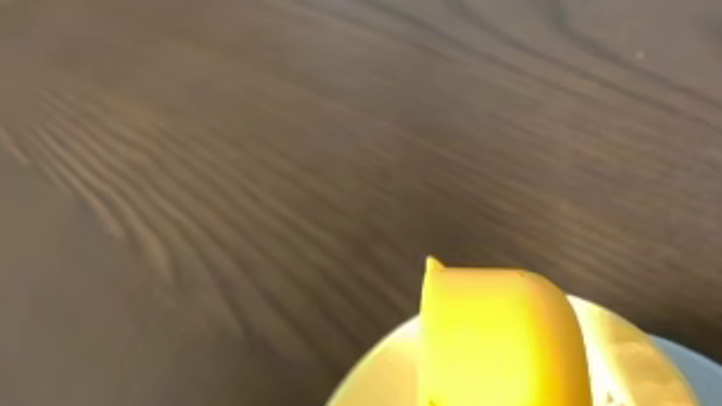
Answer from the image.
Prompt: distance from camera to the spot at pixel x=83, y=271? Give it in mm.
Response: Approximately 476 mm.

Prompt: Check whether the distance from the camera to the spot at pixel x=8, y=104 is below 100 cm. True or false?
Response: True

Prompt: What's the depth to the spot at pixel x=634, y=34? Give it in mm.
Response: 379 mm from the camera.

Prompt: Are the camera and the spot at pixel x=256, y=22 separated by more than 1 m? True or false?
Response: False

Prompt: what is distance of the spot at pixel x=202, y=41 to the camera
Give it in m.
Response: Its depth is about 0.571 m.

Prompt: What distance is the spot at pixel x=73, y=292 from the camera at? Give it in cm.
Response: The depth is 46.8 cm.

